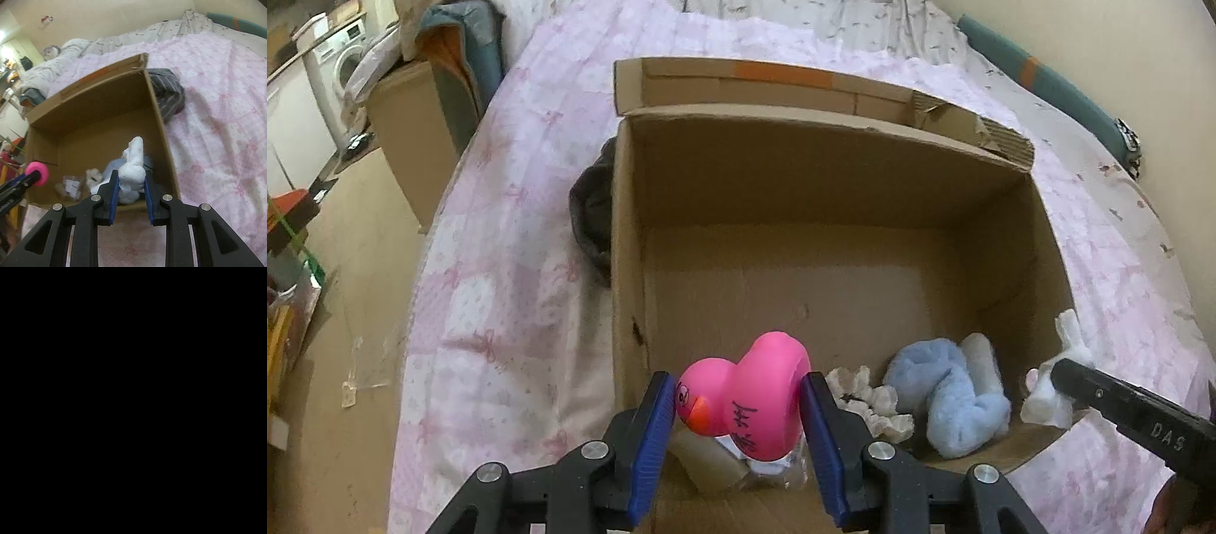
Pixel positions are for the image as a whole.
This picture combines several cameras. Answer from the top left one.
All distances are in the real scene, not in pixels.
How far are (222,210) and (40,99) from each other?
2.400 ft

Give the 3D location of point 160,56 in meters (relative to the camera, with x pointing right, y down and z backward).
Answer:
(0.123, -0.353, -0.486)

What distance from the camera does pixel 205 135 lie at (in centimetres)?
22.2

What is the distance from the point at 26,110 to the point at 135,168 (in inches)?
40.65

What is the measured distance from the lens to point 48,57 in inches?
29.17

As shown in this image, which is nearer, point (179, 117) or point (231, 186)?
point (231, 186)

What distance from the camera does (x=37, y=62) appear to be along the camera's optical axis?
2.272m

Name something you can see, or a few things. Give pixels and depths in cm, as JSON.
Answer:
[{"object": "duck", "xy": [44, 168], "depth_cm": 18.4}, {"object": "dark striped cloth", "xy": [169, 90], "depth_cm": 24.3}, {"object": "white soft toy", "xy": [133, 164], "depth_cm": 10.9}, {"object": "pink quilt", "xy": [236, 102], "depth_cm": 21.6}, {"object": "small packet", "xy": [72, 186], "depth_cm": 24.3}]

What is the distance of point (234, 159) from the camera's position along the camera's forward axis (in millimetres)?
171

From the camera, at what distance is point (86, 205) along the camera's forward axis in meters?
0.066

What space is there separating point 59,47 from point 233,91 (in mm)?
1322

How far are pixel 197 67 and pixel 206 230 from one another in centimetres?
45.4

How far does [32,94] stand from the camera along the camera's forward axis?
42.8 centimetres

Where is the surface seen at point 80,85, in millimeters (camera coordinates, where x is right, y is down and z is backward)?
(-169, -154, -357)

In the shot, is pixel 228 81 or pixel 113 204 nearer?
pixel 113 204

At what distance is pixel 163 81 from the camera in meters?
0.248

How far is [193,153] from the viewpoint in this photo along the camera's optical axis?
0.211 meters

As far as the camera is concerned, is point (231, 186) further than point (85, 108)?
No
